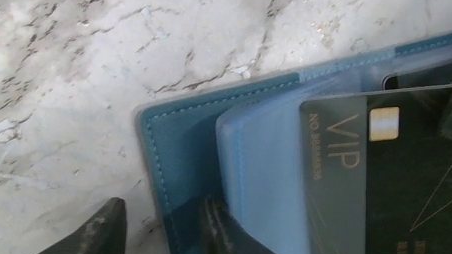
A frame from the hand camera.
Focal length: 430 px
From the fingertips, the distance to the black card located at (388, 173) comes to 3 inches.
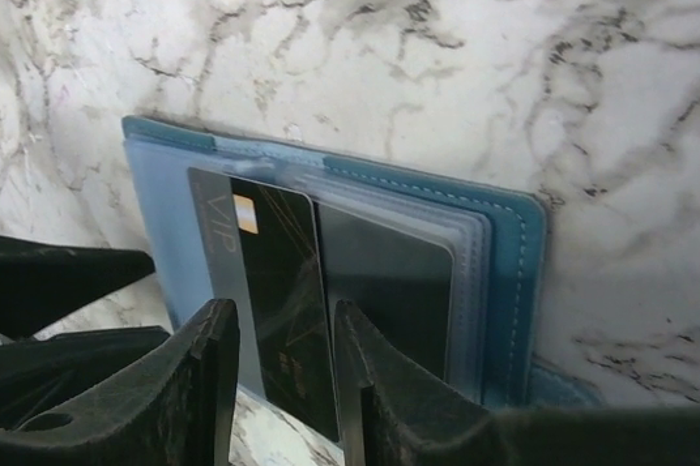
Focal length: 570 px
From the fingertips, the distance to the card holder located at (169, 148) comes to 3 inches.
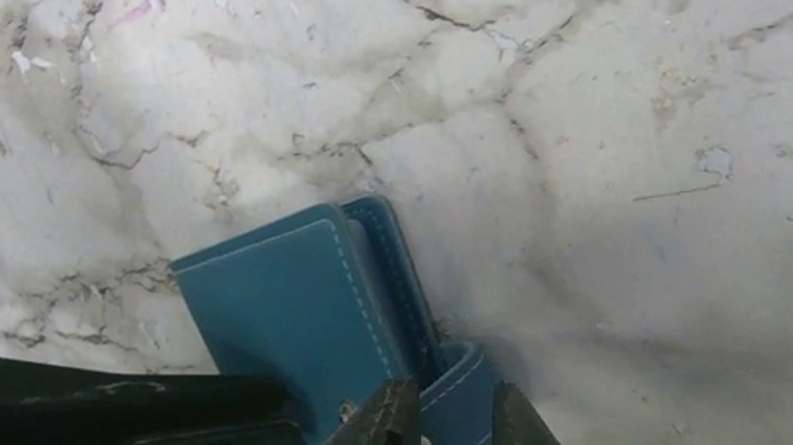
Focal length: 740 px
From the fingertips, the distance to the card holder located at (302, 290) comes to 2 inches.
